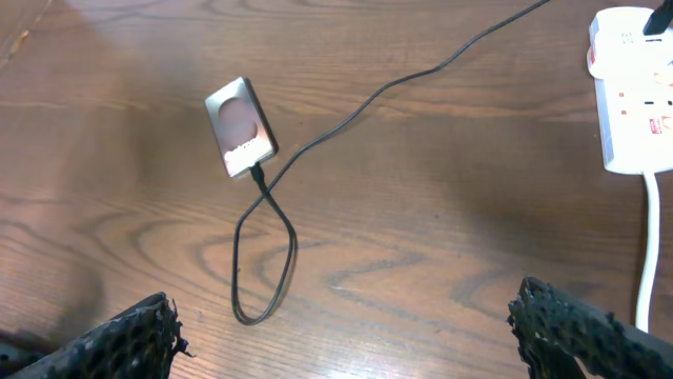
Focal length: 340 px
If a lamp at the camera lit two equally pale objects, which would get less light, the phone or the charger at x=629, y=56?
The phone.

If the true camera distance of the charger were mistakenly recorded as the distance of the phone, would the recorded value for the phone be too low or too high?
Too low.

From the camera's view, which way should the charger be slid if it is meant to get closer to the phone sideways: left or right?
Left.

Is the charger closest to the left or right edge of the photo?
Right.

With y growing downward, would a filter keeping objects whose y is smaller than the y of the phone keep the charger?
Yes.

